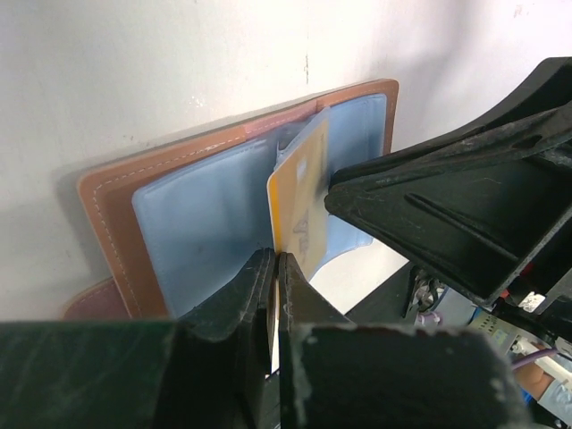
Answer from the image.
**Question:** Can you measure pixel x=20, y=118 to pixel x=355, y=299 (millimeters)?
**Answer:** 248 millimetres.

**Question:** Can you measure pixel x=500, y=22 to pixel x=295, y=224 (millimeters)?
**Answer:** 236 millimetres.

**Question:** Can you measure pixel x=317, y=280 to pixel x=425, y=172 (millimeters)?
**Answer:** 105 millimetres.

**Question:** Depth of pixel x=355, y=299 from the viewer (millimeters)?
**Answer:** 283 millimetres.

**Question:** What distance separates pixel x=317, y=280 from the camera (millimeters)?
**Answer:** 226 millimetres.

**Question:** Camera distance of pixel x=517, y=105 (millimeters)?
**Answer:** 163 millimetres.

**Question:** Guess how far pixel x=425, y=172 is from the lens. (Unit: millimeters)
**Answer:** 148 millimetres.

